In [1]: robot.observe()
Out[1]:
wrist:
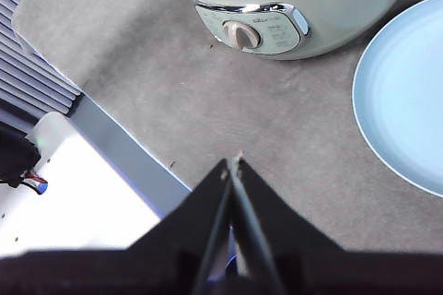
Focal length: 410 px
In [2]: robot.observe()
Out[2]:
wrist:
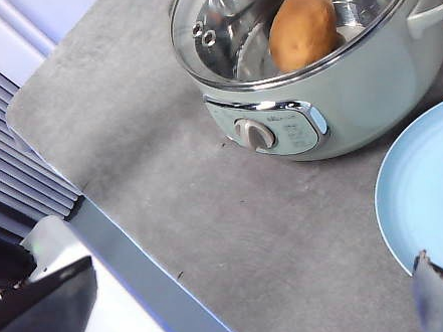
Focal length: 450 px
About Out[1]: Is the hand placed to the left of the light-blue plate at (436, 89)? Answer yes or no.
yes

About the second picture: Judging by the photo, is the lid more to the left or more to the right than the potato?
left

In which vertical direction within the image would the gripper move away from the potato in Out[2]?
down

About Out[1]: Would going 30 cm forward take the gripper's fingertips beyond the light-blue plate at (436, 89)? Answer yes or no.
yes

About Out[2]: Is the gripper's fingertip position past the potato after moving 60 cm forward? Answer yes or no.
yes

